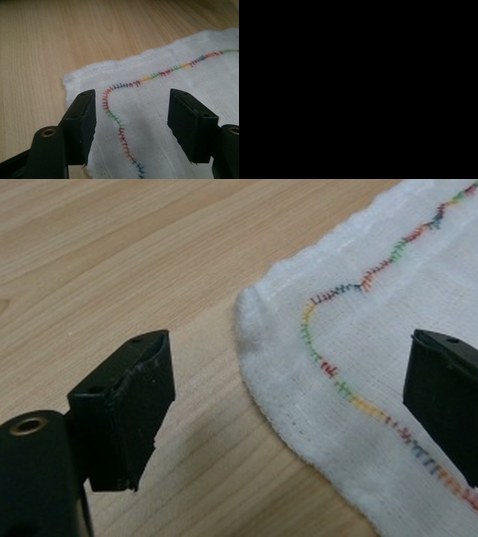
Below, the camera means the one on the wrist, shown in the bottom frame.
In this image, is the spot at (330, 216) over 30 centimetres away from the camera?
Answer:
No
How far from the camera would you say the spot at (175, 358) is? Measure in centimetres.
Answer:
~13.2 centimetres
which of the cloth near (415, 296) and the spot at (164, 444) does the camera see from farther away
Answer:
The cloth near (415, 296)
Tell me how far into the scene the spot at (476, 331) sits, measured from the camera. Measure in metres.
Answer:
~0.130 metres
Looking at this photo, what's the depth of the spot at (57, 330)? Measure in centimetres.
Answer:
~14.0 centimetres
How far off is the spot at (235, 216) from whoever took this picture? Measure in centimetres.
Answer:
~16.6 centimetres
